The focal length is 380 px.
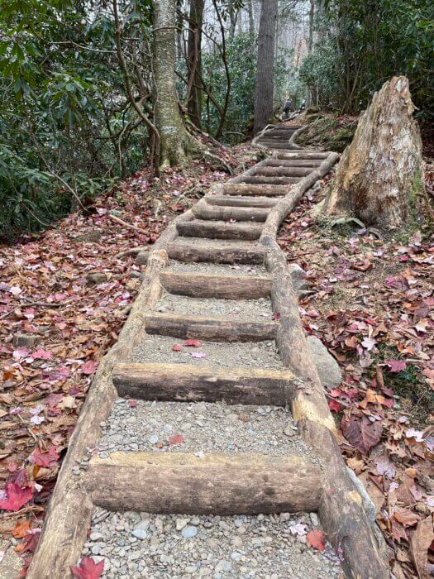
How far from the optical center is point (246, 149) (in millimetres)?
9508

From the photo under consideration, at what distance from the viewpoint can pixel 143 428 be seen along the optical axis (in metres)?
2.06

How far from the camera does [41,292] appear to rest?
3.84m

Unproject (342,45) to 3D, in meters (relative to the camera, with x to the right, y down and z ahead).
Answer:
(3.53, -6.87, 10.59)

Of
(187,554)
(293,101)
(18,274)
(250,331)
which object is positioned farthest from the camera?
(293,101)

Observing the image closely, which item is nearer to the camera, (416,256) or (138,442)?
(138,442)

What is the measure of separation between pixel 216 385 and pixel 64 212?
672 cm

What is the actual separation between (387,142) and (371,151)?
169 millimetres

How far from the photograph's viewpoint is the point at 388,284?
3285mm

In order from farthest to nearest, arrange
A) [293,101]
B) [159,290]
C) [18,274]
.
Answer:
[293,101], [18,274], [159,290]

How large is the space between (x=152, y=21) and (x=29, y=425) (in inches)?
303

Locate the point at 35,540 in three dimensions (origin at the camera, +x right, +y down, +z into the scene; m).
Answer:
(-0.80, 1.11, 1.66)

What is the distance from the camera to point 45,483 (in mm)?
1945

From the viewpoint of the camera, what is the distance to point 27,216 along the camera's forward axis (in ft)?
22.4

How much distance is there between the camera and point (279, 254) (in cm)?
374

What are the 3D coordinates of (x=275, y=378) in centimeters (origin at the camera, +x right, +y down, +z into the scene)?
(35, 54, 227)

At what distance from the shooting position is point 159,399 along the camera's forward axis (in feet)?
7.54

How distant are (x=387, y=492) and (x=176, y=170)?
5.67 metres

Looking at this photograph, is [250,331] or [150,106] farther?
[150,106]

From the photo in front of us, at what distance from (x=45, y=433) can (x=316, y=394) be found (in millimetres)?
1628

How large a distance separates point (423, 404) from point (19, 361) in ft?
9.31

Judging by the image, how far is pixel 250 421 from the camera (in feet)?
7.15
